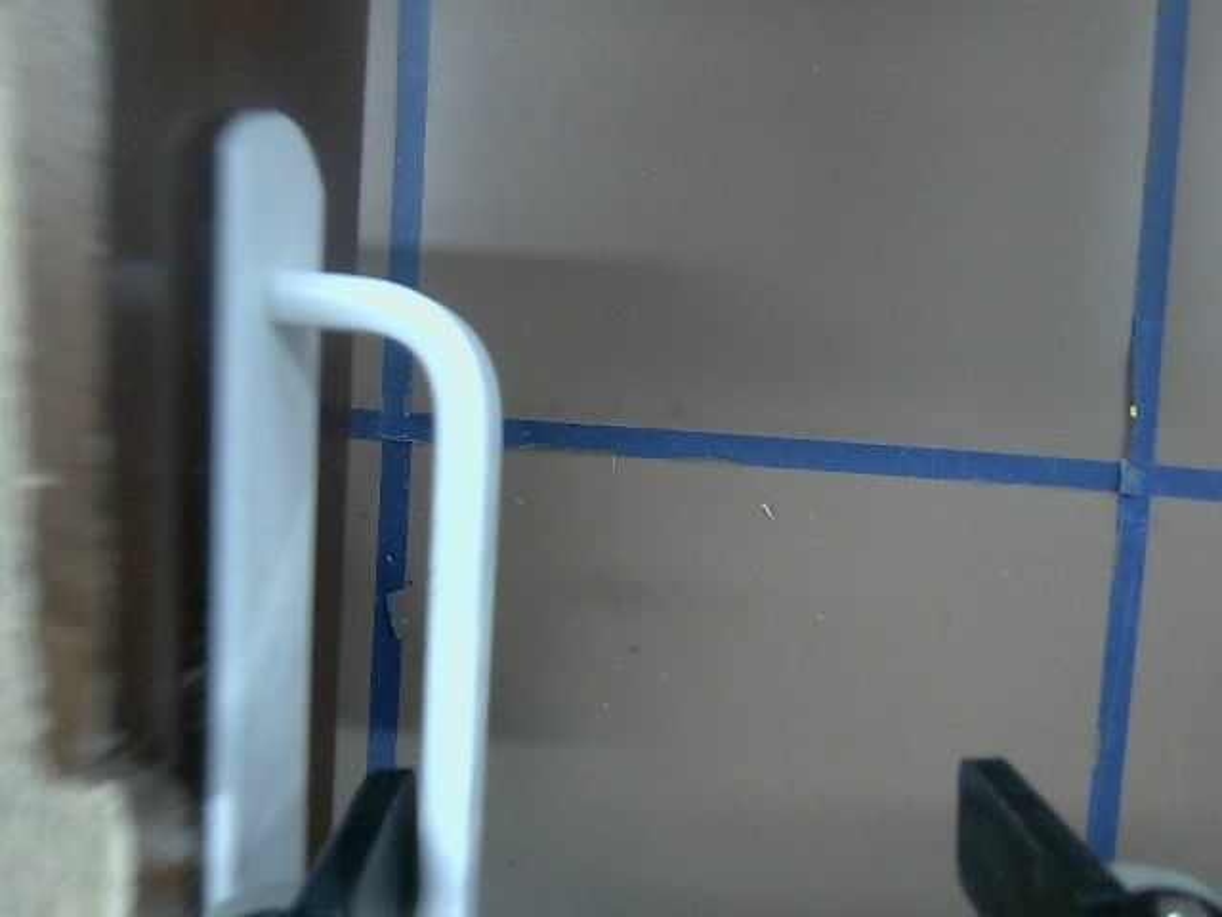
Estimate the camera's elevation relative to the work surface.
around 29.1 cm
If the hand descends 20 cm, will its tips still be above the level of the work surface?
no
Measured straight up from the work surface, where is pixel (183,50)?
around 16.5 cm
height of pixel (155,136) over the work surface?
around 17.3 cm
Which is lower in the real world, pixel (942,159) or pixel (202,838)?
pixel (942,159)
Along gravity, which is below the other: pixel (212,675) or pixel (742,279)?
pixel (742,279)
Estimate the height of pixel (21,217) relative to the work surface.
around 17.9 cm
